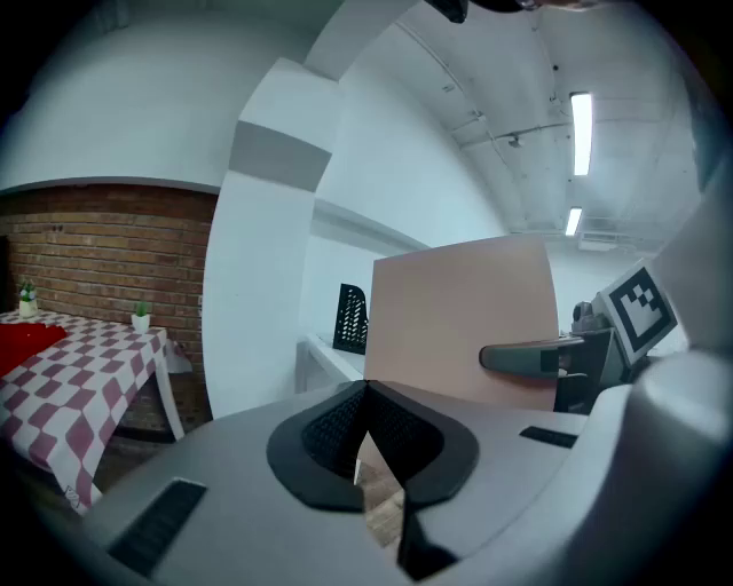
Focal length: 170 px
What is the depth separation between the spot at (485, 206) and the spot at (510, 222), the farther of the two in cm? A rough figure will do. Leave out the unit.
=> 83
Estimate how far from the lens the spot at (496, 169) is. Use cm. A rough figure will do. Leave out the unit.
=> 184
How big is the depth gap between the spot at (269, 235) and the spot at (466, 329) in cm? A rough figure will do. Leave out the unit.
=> 49
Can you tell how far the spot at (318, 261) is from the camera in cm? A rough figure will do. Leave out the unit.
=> 98
